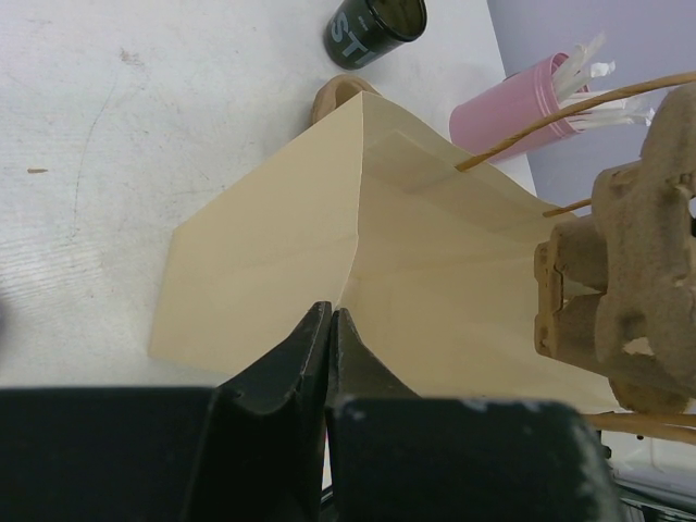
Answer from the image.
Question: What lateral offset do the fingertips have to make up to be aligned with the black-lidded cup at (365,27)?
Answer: 2.0 centimetres right or so.

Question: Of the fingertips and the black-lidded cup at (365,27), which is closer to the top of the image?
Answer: The black-lidded cup at (365,27) is nearer the top of the image than the fingertips.

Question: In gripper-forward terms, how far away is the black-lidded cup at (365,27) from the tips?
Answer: 39.9 centimetres forward.

